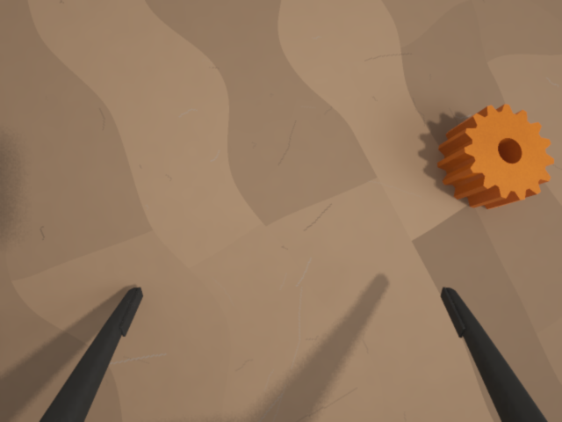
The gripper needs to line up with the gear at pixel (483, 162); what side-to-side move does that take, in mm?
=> 73 mm to the right, more or less.
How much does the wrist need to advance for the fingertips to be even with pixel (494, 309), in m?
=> 0.017 m or so.
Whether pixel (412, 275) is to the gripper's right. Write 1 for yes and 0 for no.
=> 1
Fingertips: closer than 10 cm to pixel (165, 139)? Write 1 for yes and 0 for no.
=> 1
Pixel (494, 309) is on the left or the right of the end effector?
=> I'm going with right.
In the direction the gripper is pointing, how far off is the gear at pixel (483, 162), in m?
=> Roughly 0.039 m.
